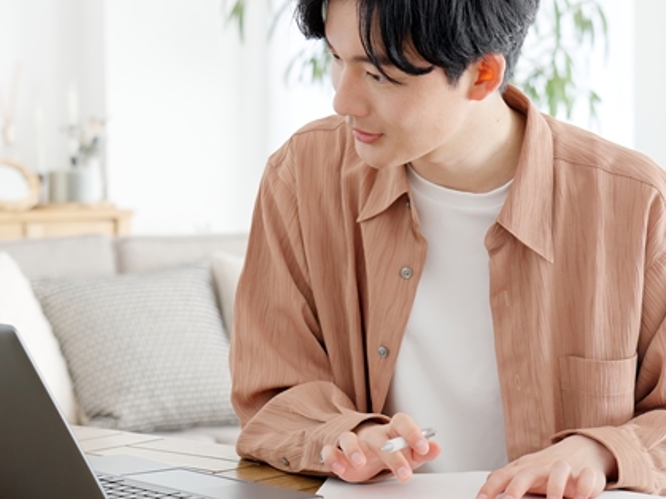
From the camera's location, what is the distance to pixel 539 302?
4.90 ft

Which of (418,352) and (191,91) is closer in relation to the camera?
(418,352)

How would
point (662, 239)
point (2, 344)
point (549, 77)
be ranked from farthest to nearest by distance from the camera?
point (549, 77) > point (662, 239) > point (2, 344)

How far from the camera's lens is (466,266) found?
62.0 inches

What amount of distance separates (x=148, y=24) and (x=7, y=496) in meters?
4.51

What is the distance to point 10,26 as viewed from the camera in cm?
549

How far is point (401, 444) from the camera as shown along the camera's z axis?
124 centimetres

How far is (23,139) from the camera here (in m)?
5.53

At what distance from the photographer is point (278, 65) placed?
5.65m

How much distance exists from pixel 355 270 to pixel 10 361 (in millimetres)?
601

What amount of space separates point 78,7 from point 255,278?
426 centimetres

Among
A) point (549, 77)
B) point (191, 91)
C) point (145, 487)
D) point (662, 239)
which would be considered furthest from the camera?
point (191, 91)

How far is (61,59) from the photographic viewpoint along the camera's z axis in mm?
5610

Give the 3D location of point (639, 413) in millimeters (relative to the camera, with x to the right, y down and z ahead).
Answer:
(329, 177, 1487)

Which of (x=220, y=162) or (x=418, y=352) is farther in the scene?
(x=220, y=162)

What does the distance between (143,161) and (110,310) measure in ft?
7.03

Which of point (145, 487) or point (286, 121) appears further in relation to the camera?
point (286, 121)

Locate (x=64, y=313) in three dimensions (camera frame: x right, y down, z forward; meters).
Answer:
(-0.68, 0.16, 3.47)

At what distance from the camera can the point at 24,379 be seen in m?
1.05

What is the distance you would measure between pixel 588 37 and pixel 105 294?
99.9 inches

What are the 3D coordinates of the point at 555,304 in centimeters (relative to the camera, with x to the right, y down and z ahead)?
(24, 6, 150)

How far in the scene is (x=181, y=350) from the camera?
11.4 feet

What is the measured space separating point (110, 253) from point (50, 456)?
9.06 feet
